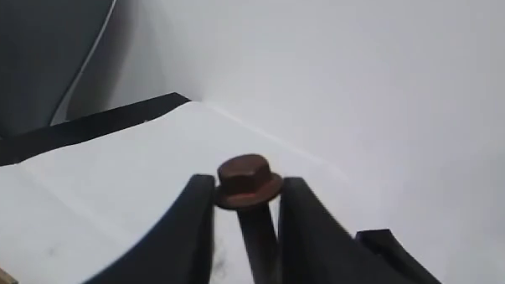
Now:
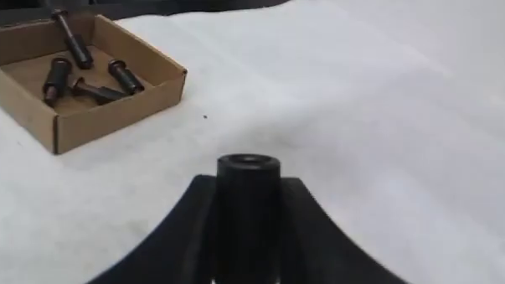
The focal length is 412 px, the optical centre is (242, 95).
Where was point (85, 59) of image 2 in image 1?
out of view
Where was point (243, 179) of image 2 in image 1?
moved
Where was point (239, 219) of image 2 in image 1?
moved
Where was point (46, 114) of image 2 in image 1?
out of view
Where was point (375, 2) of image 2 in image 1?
[264, 102]
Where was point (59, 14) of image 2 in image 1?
out of view
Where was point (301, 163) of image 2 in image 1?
out of view
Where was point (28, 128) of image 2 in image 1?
out of view
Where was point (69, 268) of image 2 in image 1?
out of view
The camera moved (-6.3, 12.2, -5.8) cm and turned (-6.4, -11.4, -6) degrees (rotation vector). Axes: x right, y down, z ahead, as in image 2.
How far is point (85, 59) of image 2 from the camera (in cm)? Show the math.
Same point in image 1: out of view, so can't triangulate
Depth by eye ≈ 45.9 cm
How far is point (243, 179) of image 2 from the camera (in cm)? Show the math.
Same point in image 1: it moved, so can't triangulate
Depth by eye ≈ 10.3 cm
